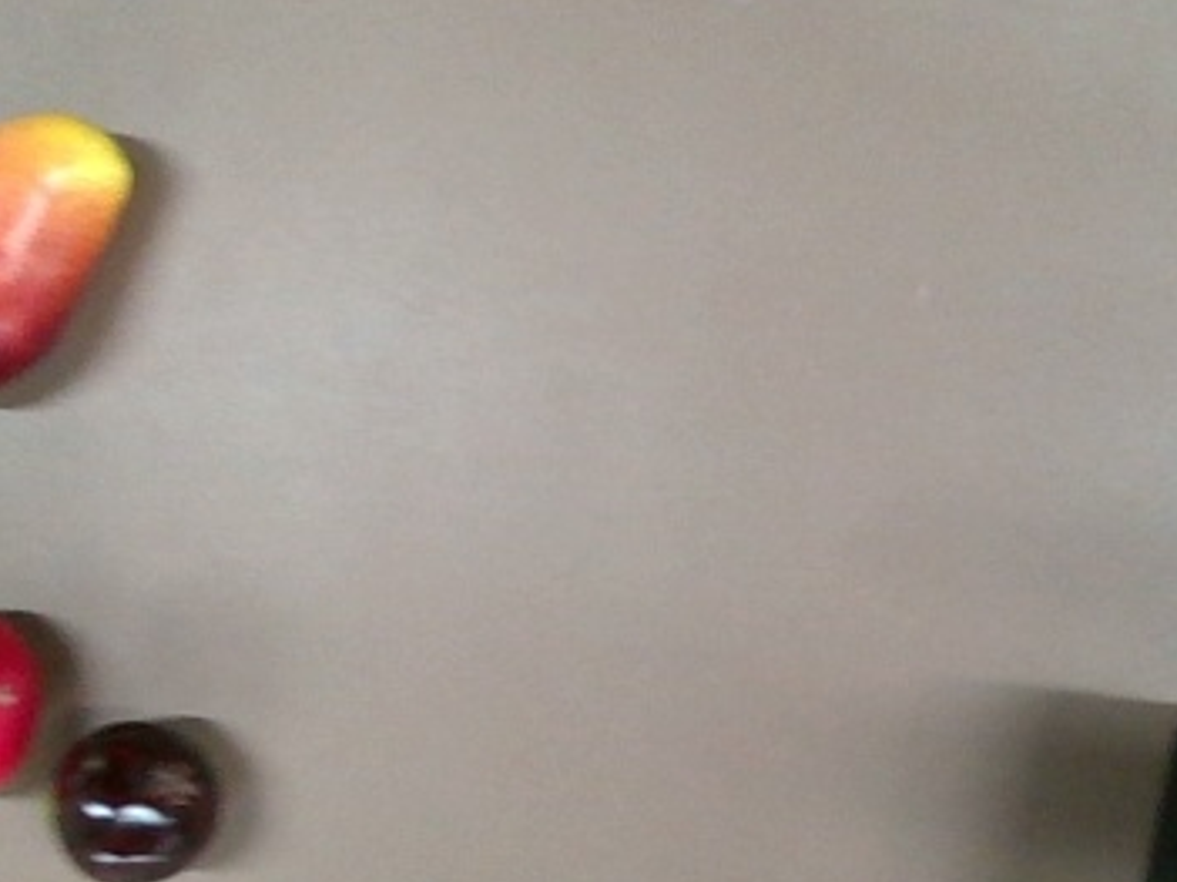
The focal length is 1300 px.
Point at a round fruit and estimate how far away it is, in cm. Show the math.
Position in the image: (139, 799)
Opposite edges: (55, 803), (219, 803)
Size in pixels = 219 - 55 = 164 px
True size ≈ 5.7 cm
Distance = focal length × true size / size in pixels = 1300 × 5.7 / 164 = 45.2 cm
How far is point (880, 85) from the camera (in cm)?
48.3
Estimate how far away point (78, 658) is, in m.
0.519
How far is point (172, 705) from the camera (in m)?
0.517
